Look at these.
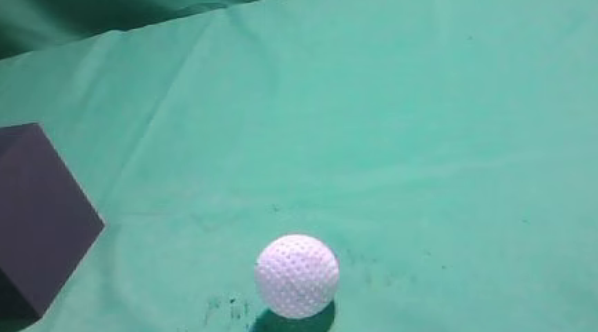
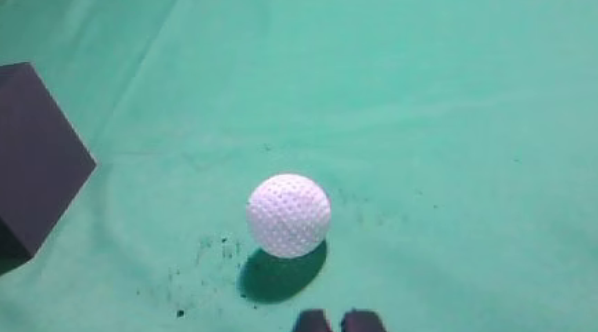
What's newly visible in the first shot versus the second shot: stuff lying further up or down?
up
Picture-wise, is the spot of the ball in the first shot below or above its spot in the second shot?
below
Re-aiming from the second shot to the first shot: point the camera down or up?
up
